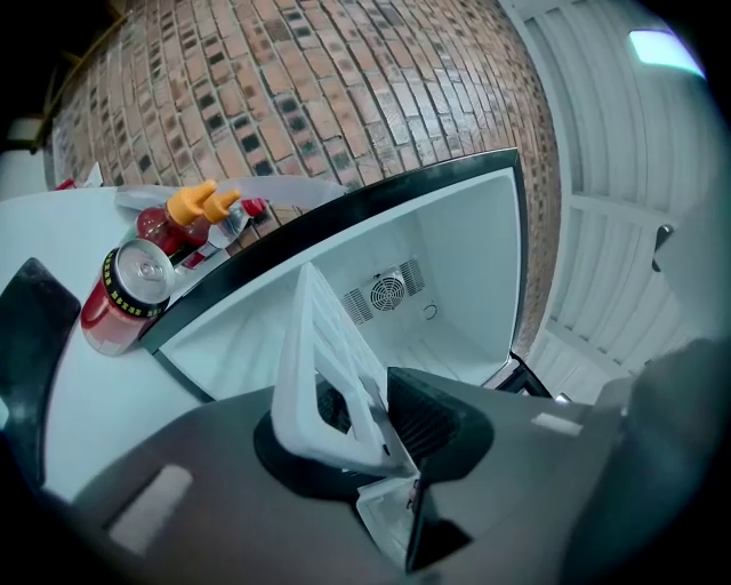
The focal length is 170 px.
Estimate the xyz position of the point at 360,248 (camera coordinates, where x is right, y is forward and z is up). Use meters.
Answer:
(-0.014, 0.333, 0.077)

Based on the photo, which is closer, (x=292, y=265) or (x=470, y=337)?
(x=292, y=265)

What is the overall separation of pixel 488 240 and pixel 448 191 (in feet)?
0.467

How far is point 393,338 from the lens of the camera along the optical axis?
0.450 meters

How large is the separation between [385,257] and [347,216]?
0.248 m

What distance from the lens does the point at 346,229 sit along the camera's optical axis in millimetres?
117

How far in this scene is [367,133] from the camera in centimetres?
35.4

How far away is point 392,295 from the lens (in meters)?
0.386

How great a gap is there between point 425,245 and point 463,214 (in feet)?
0.463

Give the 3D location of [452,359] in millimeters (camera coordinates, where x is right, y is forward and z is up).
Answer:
(201, 364, -169)

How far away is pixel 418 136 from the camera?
1.266 feet

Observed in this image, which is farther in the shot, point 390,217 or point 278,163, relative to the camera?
point 278,163

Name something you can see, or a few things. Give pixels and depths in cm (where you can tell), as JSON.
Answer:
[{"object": "round fan vent", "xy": [388, 291], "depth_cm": 37.9}, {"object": "red can", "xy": [127, 298]}]

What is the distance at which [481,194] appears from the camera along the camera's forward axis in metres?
0.182

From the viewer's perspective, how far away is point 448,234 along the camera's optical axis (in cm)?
28.8

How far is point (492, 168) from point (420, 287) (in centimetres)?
30.6

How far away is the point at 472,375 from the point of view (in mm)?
312
